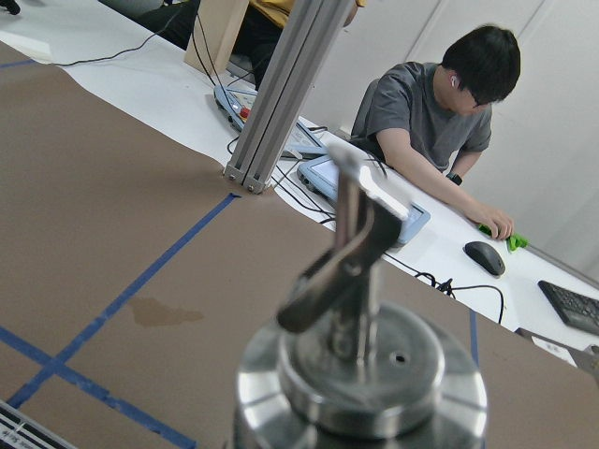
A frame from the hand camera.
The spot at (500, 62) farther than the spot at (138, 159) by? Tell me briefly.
Estimated 20.6 inches.

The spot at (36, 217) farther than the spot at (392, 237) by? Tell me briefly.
Estimated 11.5 inches.

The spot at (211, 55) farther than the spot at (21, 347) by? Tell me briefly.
Estimated 35.4 inches.

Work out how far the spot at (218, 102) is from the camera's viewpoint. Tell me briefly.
Around 43.5 inches.

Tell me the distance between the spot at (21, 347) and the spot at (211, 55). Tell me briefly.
Estimated: 42.1 inches.

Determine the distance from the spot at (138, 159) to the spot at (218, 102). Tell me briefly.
That's roughly 21.6 inches.

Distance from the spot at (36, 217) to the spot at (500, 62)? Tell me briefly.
Estimated: 44.3 inches.

